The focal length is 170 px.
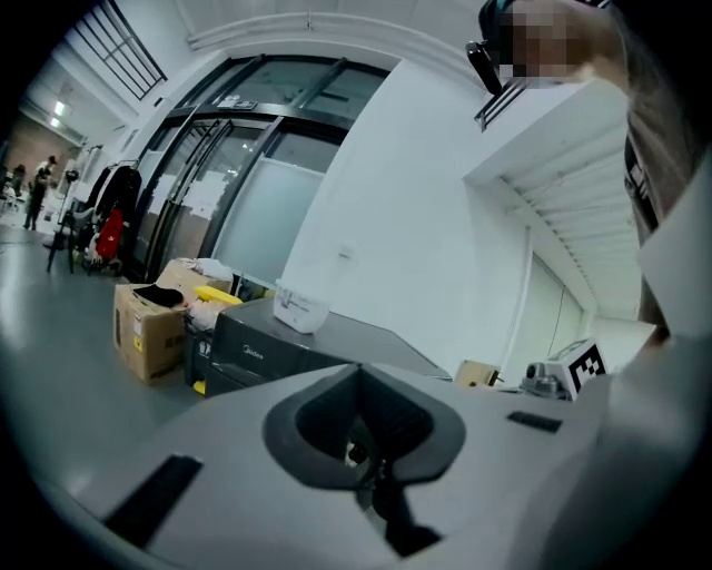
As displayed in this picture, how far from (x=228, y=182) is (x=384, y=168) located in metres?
1.602

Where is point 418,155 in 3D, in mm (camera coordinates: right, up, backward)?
(571, 1190, -1287)

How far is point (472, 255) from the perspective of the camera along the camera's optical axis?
1.343m

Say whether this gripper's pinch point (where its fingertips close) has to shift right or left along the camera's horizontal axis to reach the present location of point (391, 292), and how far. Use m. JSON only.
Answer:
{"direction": "right", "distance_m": 0.244}

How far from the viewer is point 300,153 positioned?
1.551m

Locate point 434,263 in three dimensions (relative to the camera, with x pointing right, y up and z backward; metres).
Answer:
(0.625, 0.162, -1.288)

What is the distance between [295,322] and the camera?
1.238 feet

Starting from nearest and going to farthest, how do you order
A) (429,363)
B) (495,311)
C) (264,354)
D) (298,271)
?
(264,354) < (429,363) < (298,271) < (495,311)

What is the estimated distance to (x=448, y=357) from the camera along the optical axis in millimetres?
1316

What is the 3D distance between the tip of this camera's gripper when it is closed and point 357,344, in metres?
0.344

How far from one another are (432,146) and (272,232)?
5.827 feet

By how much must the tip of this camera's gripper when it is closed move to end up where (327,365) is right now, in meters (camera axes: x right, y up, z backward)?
(-0.067, -0.110, -0.200)

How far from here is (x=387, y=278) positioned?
4.055 ft

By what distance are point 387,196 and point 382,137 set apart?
2.119ft

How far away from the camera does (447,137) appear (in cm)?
133.5

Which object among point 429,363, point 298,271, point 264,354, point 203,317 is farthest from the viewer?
point 298,271

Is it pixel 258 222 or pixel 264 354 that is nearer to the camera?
pixel 264 354

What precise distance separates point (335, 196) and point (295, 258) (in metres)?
0.561

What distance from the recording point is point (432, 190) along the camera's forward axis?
1295 millimetres

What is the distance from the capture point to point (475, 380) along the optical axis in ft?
4.264

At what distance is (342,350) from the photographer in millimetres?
361

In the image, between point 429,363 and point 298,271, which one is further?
point 298,271

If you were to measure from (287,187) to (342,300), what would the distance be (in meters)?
1.251

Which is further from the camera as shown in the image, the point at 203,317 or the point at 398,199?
the point at 398,199

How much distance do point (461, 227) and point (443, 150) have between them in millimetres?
839

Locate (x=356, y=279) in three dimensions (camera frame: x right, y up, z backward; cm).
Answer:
(-0.5, 2.3, -120.6)

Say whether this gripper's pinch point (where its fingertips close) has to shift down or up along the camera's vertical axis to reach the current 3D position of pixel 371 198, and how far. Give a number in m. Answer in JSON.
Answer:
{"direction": "up", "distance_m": 0.713}
